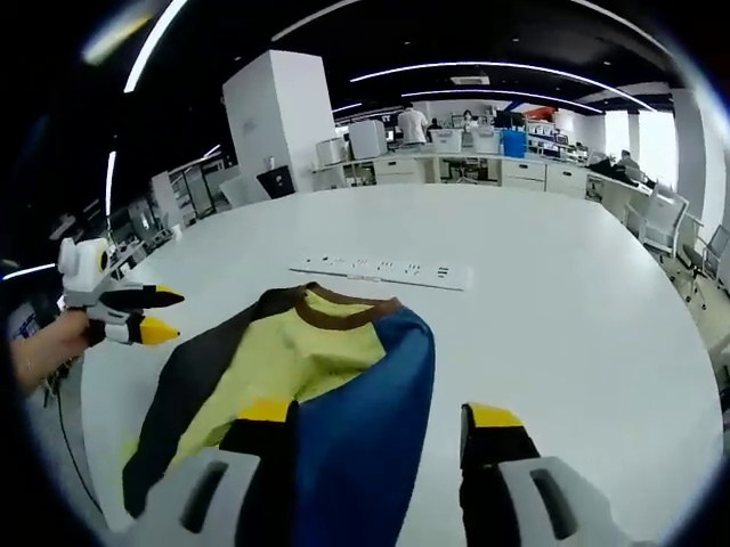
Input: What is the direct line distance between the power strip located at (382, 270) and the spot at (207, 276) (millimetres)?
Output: Approximately 436 mm.
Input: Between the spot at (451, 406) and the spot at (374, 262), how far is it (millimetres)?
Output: Approximately 253 mm.
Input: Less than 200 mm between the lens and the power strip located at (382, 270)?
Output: No.
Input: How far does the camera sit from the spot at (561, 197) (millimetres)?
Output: Approximately 550 mm.
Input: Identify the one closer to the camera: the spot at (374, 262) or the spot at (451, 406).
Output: The spot at (451, 406).
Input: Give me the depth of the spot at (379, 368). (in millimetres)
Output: Approximately 194 mm.
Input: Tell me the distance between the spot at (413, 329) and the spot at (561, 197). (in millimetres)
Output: Approximately 716 mm.
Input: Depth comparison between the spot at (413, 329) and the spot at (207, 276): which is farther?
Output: The spot at (207, 276).
